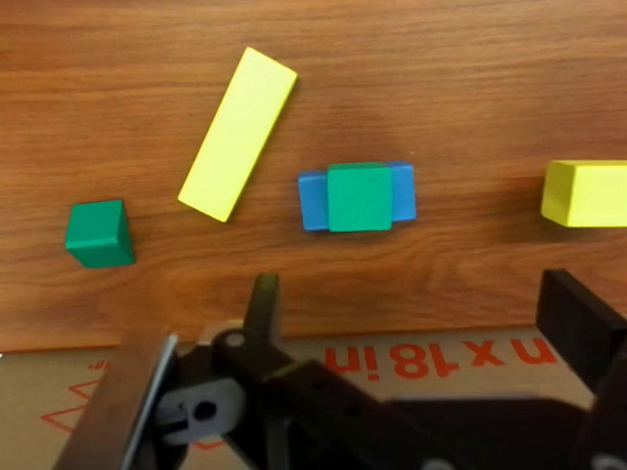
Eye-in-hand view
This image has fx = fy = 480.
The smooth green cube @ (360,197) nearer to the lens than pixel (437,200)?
Yes
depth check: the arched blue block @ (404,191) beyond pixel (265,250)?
No
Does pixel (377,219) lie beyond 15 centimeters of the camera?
Yes
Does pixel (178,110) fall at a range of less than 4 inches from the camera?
No
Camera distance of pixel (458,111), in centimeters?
26.8 centimeters
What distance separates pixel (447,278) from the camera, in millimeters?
294 millimeters
